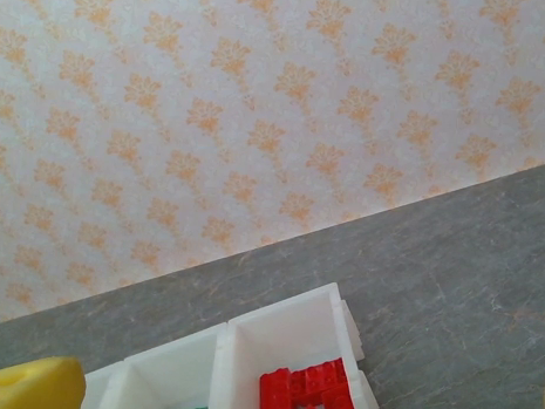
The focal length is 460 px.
Please tell me the depth of point (325, 320) as seen from the camera. Answer in a sentence. Answer: The depth at point (325, 320) is 18.4 in.
Ranking point (140, 113) and point (474, 247) by distance from the camera, which comes out farther? Answer in a sentence. Answer: Between point (140, 113) and point (474, 247), the more distant from the lens is point (140, 113).
At what distance from the camera does point (396, 144) appear? Answer in a sentence. Answer: The depth at point (396, 144) is 26.1 in.
At what distance from the camera does point (449, 339) appear? Answer in a sentence. Answer: Relative to the camera, point (449, 339) sits at a depth of 17.2 in.
Measure the straight-line distance from point (396, 144) to point (387, 236). Answer in a sentence. Answer: Point (396, 144) and point (387, 236) sit about 5.5 in from each other.
How distant is point (325, 320) from point (478, 226)? Answer in a sentence. Answer: The segment joining point (478, 226) and point (325, 320) has a length of 9.6 in.
